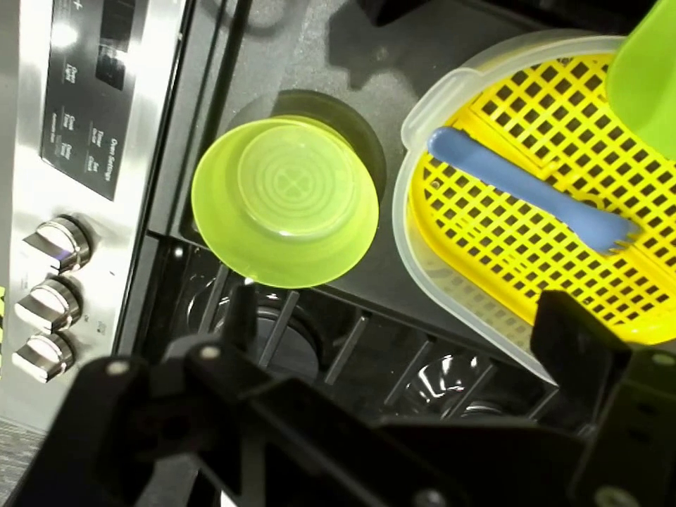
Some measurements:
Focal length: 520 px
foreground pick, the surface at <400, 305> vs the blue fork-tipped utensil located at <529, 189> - the blue fork-tipped utensil located at <529, 189>
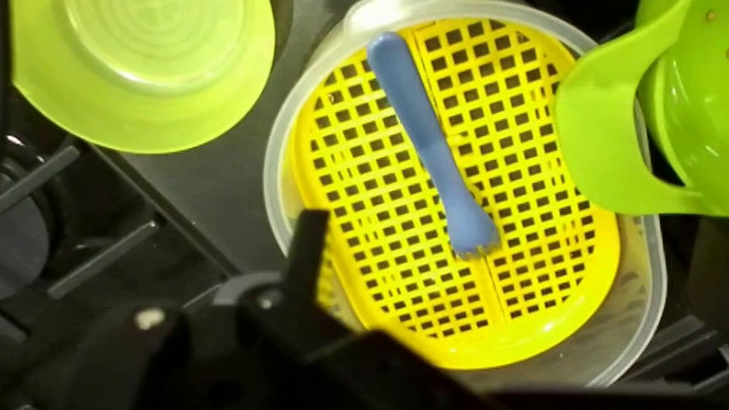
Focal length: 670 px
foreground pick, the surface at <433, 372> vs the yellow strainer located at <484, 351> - the surface at <433, 372>
